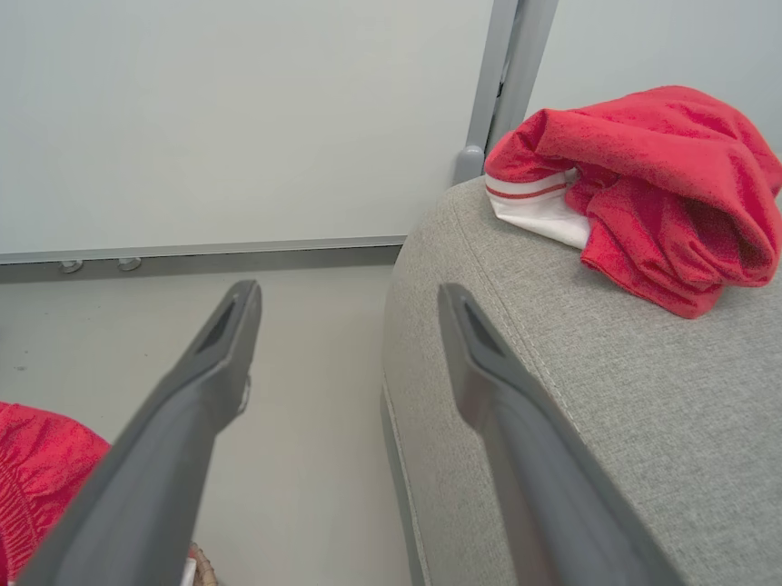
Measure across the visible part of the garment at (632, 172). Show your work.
Actual size ≈ 14.4 cm
Endpoints: (533, 115), (778, 255)
Apparent size = √((778 − 533)² + (255 − 115)²) = 282 px
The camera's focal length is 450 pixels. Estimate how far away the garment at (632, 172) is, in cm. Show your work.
Distance from the camera = focal length × actual size / apparent size = 450 × 14.4 / 282 = 23.0 cm
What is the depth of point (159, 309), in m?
0.718
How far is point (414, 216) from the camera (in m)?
0.721
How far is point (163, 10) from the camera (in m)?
0.505
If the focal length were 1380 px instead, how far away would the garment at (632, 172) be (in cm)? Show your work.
Distance from the camera = focal length × actual size / apparent size = 1380 × 14.4 / 282 = 70.5 cm
